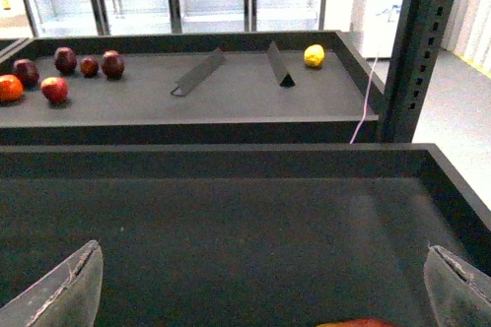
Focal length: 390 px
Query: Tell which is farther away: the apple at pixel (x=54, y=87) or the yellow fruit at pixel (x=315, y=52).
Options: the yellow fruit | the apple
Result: the yellow fruit
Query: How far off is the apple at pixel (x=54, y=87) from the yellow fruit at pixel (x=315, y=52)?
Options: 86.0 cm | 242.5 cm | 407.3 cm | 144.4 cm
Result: 86.0 cm
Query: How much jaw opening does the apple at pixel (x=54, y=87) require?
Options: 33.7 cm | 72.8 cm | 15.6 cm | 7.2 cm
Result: 7.2 cm
